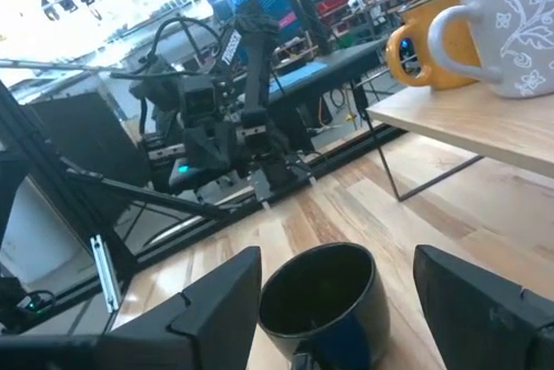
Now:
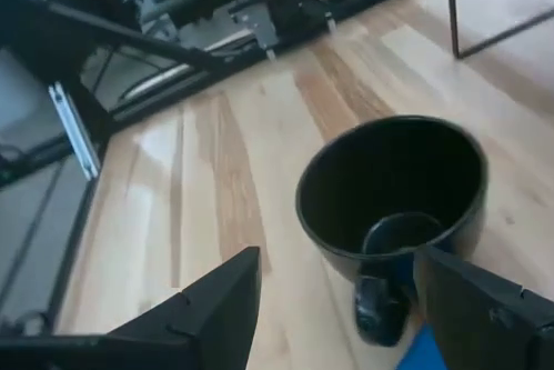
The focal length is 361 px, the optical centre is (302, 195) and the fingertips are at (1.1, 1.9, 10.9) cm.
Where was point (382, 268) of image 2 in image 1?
[312, 345]
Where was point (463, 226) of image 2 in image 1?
[362, 302]
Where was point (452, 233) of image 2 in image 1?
[355, 307]
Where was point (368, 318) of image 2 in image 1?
out of view
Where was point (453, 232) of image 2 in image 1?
[355, 306]
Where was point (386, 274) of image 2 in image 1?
[314, 351]
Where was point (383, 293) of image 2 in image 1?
[310, 367]
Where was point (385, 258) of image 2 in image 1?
[314, 334]
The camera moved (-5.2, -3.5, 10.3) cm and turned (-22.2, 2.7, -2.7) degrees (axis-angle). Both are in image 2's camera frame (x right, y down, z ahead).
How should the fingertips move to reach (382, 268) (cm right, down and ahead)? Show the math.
Same point in image 1: (312, 345)
Lens distortion: small
Corrected for the turn = (312, 345) rotated by (22.2, -2.7, 2.7) degrees = (291, 197)
Disparity in x = 291 - 382 = -91 px
Pixels from centre = 291 - 302 = -11 px
Depth = (focal length * move right - pixels from centre * move ahead) / disparity = (361 * (-5.2) - (-11) * 10.3) / (-91) = (-1877.2 - (-113.3)) / (-91) = -1763.9 / (-91) = 19.4 cm
Right of the camera = (x - centre x) * depth / focal length = (382 - 302) * 19.4 / 361 = 4.3 cm
Down from the camera = (y - centre y) * depth / focal length = (268 - 195) * 19.4 / 361 = 3.9 cm
Offset = (right, down, depth) - fingertips = (4.3, 3.9, 19.4) - (1.1, 1.9, 10.9) = (3.2, 2.0, 8.5) cm
Between the fingers? no
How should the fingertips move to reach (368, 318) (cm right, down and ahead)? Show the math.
Same point in image 1: out of view, so can't triangulate
Depth: about 19.1 cm
Right of the camera = (x - centre x) * depth / focal length = (368 - 302) * 19.1 / 361 = 3.5 cm
Down from the camera = (y - centre y) * depth / focal length = (318 - 195) * 19.1 / 361 = 6.5 cm
Offset = (right, down, depth) - fingertips = (3.5, 6.5, 19.1) - (1.1, 1.9, 10.9) = (2.4, 4.6, 8.2) cm
Between the fingers? no
